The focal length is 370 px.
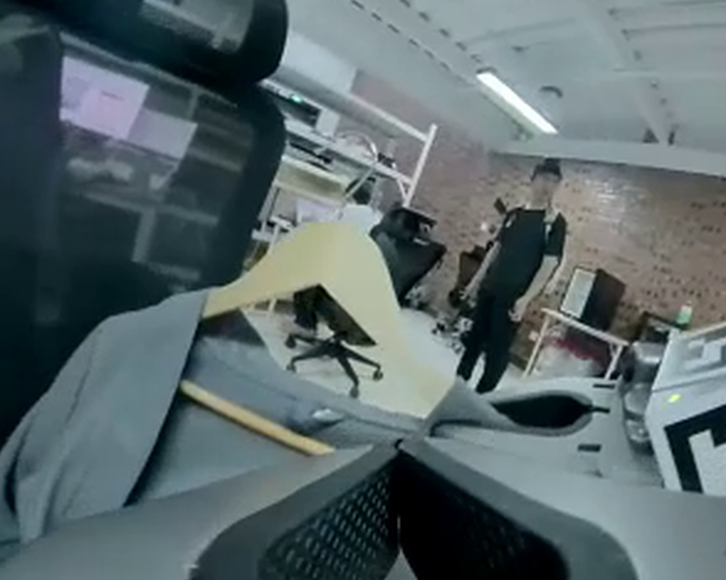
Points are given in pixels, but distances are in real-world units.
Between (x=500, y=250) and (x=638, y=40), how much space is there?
1.854 meters

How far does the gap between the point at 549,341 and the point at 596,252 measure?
3.361 ft

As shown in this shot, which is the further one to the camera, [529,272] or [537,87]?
[537,87]

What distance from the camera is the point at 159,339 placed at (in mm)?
268

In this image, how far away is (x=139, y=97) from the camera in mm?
319

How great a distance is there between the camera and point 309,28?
2.807 m

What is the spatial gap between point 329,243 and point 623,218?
150.82 inches

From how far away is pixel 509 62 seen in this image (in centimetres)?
292.3

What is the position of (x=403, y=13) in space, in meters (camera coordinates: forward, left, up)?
(2.636, -0.323, 2.325)

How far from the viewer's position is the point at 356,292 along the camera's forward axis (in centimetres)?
24.4

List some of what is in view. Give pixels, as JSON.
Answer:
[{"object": "cloth", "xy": [70, 435]}, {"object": "hanger", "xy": [314, 275]}]

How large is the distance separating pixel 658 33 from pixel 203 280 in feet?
9.835

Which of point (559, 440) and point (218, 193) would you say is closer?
point (559, 440)

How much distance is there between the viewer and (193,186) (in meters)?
0.390

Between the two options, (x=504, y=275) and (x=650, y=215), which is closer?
(x=504, y=275)

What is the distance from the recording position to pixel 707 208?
2.442 metres

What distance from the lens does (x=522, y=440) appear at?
0.184 meters

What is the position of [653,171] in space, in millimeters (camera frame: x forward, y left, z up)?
(2880, -2776, 1090)
